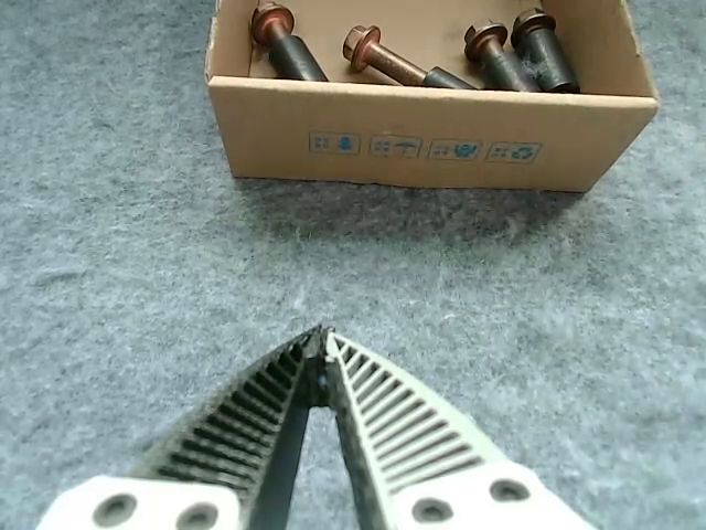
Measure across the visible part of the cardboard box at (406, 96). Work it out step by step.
True size ≈ 15.2 cm
Endpoints: (210, 96), (656, 96)
Apparent size = 656 - 210 = 446 px
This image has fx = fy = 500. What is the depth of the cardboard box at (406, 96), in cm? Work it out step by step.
Depth = focal length · true size / apparent size = 500 · 15.2 / 446 = 17.0 cm
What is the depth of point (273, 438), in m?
0.090
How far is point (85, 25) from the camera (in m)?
0.239
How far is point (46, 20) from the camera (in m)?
0.240
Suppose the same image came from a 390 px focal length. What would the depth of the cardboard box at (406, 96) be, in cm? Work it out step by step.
Depth = focal length · true size / apparent size = 390 · 15.2 / 446 = 13.3 cm
